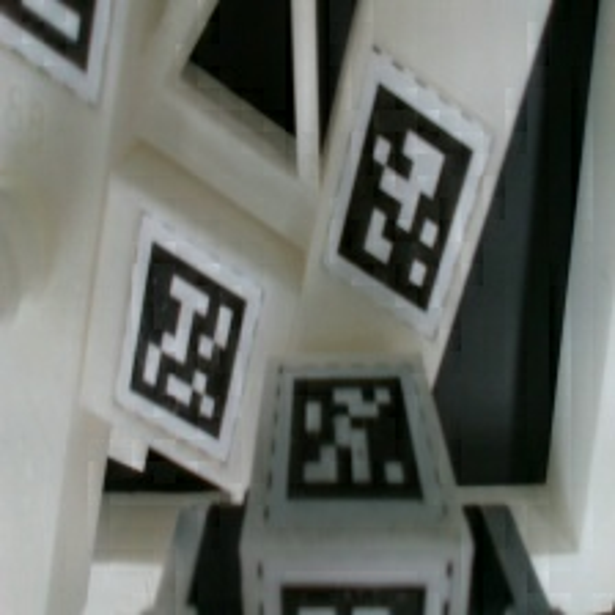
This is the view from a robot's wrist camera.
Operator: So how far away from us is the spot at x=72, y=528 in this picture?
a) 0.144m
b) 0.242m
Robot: a
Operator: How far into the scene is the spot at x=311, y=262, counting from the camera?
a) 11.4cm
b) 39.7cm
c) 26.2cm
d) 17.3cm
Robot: a
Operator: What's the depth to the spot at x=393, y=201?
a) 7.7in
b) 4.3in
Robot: b
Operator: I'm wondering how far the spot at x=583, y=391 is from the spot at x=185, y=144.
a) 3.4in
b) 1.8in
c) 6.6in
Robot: c
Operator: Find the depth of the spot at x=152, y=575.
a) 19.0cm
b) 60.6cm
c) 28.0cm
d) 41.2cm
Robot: a
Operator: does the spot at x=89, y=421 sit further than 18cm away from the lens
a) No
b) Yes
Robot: a
